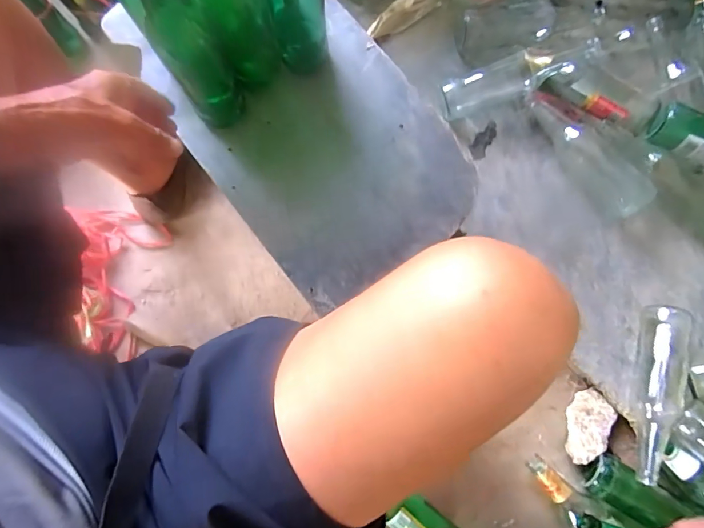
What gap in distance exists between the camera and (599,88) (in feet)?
2.51

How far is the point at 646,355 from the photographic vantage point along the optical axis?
68.7cm

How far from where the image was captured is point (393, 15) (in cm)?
81.6

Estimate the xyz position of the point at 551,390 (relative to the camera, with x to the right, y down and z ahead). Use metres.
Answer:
(0.341, 0.216, 0.725)

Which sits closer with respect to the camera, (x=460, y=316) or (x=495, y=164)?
(x=460, y=316)

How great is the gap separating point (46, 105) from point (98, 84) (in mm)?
61

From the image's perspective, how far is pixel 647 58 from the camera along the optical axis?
2.577 ft

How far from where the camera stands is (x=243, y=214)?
1.833ft

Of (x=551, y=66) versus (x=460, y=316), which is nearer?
(x=460, y=316)

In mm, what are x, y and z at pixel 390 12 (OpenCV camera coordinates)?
(73, -480, 812)

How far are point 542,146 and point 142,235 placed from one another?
0.74 m

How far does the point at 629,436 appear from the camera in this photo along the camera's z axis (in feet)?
2.33

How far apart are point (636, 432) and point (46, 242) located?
82.1cm

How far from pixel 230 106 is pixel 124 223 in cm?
34.3

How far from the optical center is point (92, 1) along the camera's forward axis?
0.74 metres

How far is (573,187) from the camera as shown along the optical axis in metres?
0.76

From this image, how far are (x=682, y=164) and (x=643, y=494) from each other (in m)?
0.55

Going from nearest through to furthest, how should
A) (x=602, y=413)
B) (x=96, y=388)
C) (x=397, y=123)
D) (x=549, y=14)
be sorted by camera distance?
(x=96, y=388), (x=397, y=123), (x=602, y=413), (x=549, y=14)

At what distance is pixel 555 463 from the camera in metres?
0.70

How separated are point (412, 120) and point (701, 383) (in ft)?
2.00

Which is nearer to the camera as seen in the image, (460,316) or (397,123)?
(460,316)

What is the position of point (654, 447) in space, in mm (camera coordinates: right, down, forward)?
(456, 276, 641)

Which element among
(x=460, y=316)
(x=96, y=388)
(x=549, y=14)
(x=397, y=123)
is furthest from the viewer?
(x=549, y=14)
